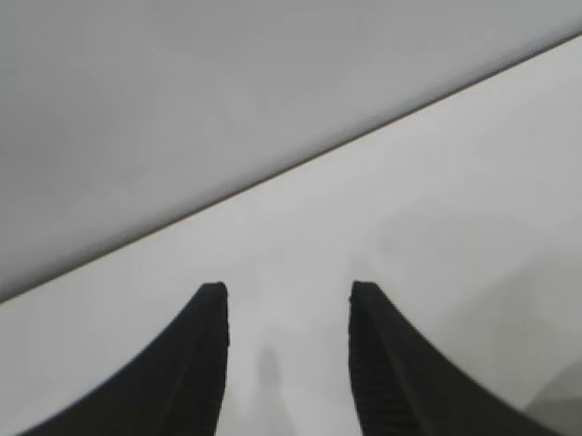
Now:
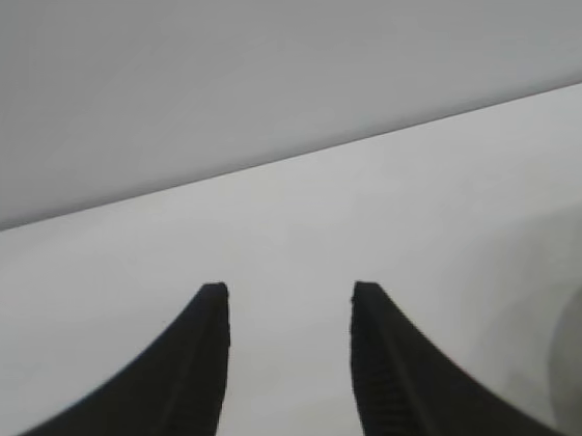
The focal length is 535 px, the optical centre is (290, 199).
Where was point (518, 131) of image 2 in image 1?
[393, 189]
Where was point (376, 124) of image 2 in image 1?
[210, 195]
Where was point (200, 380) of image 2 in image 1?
on the gripper
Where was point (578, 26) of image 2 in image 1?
[453, 32]
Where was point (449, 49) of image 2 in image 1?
[295, 94]
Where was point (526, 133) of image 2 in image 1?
[403, 191]
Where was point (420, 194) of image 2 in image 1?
[284, 326]
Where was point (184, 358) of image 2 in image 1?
on the gripper
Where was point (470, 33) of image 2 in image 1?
[321, 71]
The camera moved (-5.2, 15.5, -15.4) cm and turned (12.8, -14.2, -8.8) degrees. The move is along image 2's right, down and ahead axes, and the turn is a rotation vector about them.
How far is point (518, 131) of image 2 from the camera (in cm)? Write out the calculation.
In image 1: (393, 189)
Lens distortion: small
Without the rotation = (393, 189) rotated by (-12.8, 14.2, 8.8) degrees = (536, 344)
Shift in y = 344 - 131 = 213 px
Pixels from centre = 344 - 199 = 145 px
Depth = (focal length * move down - pixels from centre * move ahead) / shift = (535 * 15.5 - 145 * (-15.4)) / 213 = (8292.5 - (-2233)) / 213 = 10525.5 / 213 = 49.4 cm
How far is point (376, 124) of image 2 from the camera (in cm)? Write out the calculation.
In image 1: (210, 195)
Lens distortion: small
Without the rotation = (210, 195) rotated by (-12.8, 14.2, 8.8) degrees = (335, 314)
Shift in y = 314 - 124 = 190 px
Pixels from centre = 314 - 199 = 115 px
Depth = (focal length * move down - pixels from centre * move ahead) / shift = (535 * 15.5 - 115 * (-15.4)) / 190 = (8292.5 - (-1771)) / 190 = 10063.5 / 190 = 53.0 cm
